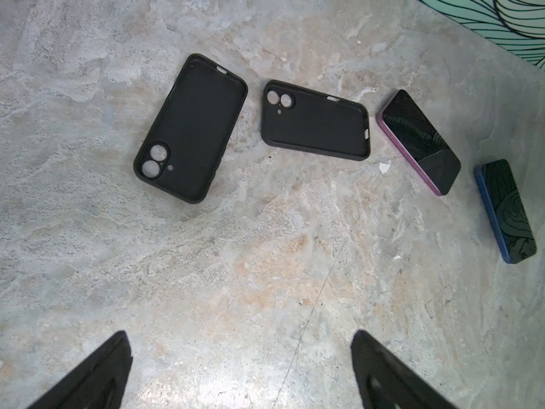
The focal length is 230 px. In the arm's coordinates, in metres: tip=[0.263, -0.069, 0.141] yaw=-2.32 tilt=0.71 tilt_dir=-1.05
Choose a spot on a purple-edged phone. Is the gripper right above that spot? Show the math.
Purple-edged phone: pixel (404, 122)
Spot straight below the gripper: (202, 296)
Gap right in the picture: about 0.276 m
Gap up in the picture: about 0.208 m
Picture right, in the arm's axes = (cos(yaw), sin(yaw)) = (cos(-2.32), sin(-2.32)) = (-0.681, -0.732)
Picture up, in the arm's axes = (-sin(yaw), cos(yaw)) = (0.732, -0.681)
Move = gap right * picture right + gap up * picture up = 0.276 * (-0.681, -0.732) + 0.208 * (0.732, -0.681) = (-0.036, -0.344) m
Goal = tip + move = (0.263, -0.069) + (-0.036, -0.344) = (0.227, -0.413) m
Distance to move = sqrt((-0.036)^2 + (-0.344)^2) = 0.346 m
Lined up (within 0.02 m)? 0.346 >= 0.02, so no
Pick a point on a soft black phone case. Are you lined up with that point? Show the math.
Soft black phone case: pixel (324, 126)
Spot straight below the gripper: (202, 296)
Gap right in the picture: about 0.150 m
Gap up in the picture: about 0.187 m
Picture right, in the arm's axes = (cos(yaw), sin(yaw)) = (cos(-2.32), sin(-2.32)) = (-0.681, -0.732)
Picture up, in the arm's axes = (-sin(yaw), cos(yaw)) = (0.732, -0.681)
Move = gap right * picture right + gap up * picture up = 0.150 * (-0.681, -0.732) + 0.187 * (0.732, -0.681) = (0.035, -0.237) m
Goal = tip + move = (0.263, -0.069) + (0.035, -0.237) = (0.298, -0.306) m
Distance to move = sqrt(0.035^2 + (-0.237)^2) = 0.240 m
Lined up (within 0.02 m)? 0.240 >= 0.02, so no
